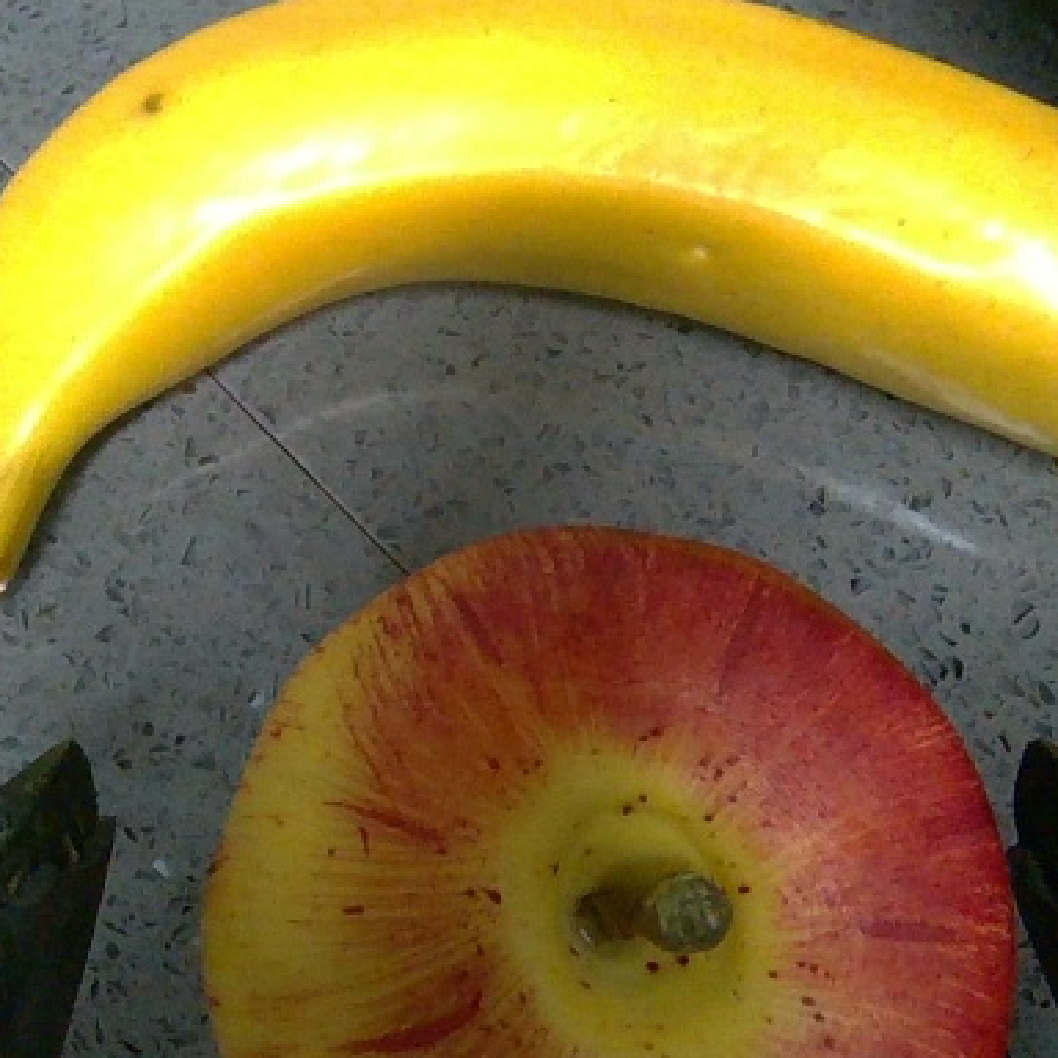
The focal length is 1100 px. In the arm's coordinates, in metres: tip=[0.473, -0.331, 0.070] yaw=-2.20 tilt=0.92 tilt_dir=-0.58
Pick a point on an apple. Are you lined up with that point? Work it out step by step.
Apple: at (618, 872)
Spot straight below the gripper: (532, 760)
Gap right in the image ≈ 0.005 m
Gap up in the image ≈ -0.011 m
Image right, in the arm's axes = (cos(yaw), sin(yaw)) = (cos(-2.20), sin(-2.20)) = (-0.589, -0.808)
Image up, in the arm's axes = (-sin(yaw), cos(yaw)) = (0.808, -0.589)
Move = gap right · image right + gap up · image up = 0.005 · (-0.589, -0.808) + (-0.011) · (0.808, -0.589) = (-0.012, 0.002) m
New position = tip + move = (0.473, -0.331) + (-0.012, 0.002) = (0.461, -0.329) m
Length of the move = √((-0.012)² + 0.002²) = 0.012 m
Lined up (within 0.02 m)? 0.012 < 0.02, so yes
